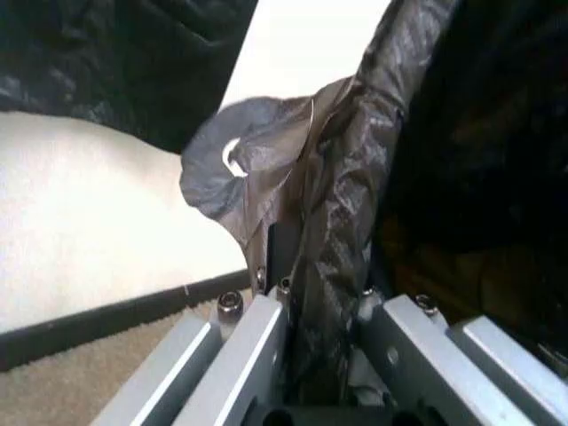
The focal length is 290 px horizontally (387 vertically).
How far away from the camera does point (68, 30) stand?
0.836 ft

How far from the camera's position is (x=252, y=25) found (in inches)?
16.66

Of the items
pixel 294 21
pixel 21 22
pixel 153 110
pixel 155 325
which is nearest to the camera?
pixel 21 22

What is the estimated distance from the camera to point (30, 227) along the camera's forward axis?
1.141 feet

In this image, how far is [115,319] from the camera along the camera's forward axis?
0.51 m

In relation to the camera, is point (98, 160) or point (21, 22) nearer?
point (21, 22)

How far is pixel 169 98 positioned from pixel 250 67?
147 mm

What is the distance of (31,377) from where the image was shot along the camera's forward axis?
1.372ft

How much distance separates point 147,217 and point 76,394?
0.22 m

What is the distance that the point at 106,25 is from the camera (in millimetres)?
278

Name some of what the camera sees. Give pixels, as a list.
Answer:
- garbage bag (342,221)

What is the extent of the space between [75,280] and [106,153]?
16.3cm

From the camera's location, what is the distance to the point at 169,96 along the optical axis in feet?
1.17

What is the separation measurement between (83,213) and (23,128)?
10.6cm

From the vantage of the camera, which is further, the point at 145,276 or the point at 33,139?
the point at 145,276

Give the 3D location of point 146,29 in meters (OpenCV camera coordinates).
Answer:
(-0.145, -0.150, 0.308)

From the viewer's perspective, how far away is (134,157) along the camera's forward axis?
397 mm

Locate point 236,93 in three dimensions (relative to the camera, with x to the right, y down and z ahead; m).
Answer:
(-0.071, -0.145, 0.458)
